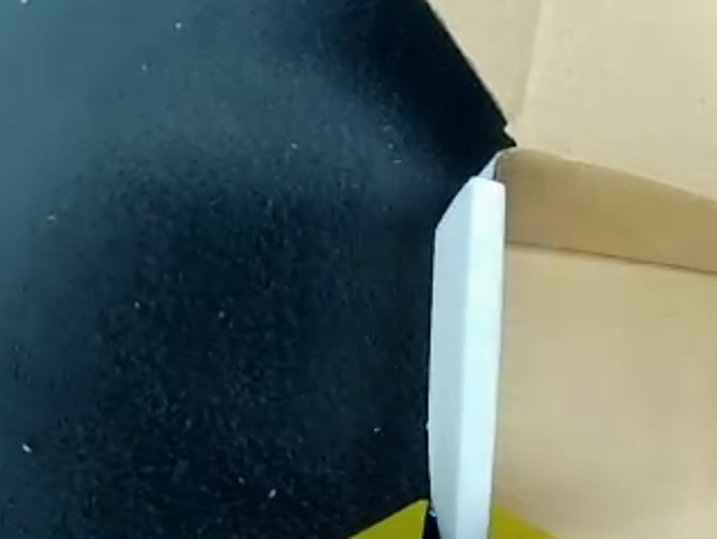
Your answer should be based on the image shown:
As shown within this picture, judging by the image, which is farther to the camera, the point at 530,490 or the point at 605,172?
the point at 530,490

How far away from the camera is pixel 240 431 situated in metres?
0.101

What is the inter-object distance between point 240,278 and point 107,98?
0.066m

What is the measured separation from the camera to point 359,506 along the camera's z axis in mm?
100

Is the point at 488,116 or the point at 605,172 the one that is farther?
the point at 488,116

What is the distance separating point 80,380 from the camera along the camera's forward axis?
0.101 metres

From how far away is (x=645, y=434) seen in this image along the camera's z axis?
103mm

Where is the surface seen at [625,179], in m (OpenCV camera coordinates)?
(0.046, -0.018, 0.074)

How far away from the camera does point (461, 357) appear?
0.075 metres

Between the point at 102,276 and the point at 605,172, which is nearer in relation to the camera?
the point at 605,172

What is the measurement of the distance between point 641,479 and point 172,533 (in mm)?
123

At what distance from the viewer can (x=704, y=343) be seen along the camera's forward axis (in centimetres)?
10.8

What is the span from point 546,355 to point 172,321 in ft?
0.290

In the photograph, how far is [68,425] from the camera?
0.325 ft

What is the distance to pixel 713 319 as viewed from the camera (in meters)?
0.109

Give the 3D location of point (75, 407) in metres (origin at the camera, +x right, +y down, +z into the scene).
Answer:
(-0.072, 0.030, 0.100)

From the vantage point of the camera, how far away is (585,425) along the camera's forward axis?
10.2 cm

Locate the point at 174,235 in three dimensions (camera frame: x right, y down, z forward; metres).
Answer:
(-0.044, -0.009, 0.107)

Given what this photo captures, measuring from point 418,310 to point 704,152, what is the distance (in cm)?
7.0

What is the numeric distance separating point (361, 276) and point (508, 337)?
37mm
